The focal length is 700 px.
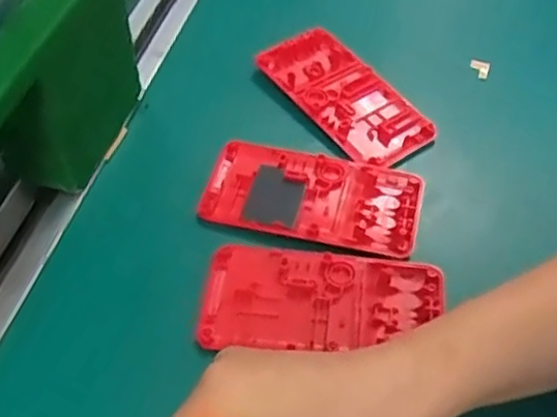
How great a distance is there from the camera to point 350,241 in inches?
15.05

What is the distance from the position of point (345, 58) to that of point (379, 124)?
6.7 cm

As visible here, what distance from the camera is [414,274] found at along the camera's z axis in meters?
0.37

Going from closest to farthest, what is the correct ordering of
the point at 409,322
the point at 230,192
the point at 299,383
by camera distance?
the point at 299,383, the point at 409,322, the point at 230,192

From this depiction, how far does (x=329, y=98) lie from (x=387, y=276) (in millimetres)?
138

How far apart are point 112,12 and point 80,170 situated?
8.9 centimetres

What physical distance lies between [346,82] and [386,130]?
0.05 m

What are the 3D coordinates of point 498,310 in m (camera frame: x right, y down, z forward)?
(0.089, 0.042, 0.279)

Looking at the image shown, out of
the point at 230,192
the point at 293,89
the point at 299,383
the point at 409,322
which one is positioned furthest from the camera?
the point at 293,89

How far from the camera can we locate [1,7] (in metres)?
0.34

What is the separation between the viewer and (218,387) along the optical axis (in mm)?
274

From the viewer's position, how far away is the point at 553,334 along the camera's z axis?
0.898ft

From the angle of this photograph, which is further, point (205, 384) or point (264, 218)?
point (264, 218)

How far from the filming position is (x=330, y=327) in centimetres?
35.2

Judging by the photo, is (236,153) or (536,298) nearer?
(536,298)

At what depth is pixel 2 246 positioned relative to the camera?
0.40 meters

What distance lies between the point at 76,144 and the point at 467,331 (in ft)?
0.75

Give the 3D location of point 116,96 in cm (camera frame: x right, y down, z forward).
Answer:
(-9.5, -6.6, 41.6)

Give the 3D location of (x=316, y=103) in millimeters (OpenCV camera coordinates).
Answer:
(24, -67, 447)

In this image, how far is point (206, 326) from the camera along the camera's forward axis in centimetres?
35.0

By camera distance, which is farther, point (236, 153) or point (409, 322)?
point (236, 153)

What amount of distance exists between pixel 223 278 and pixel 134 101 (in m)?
0.14

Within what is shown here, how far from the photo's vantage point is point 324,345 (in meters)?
0.34
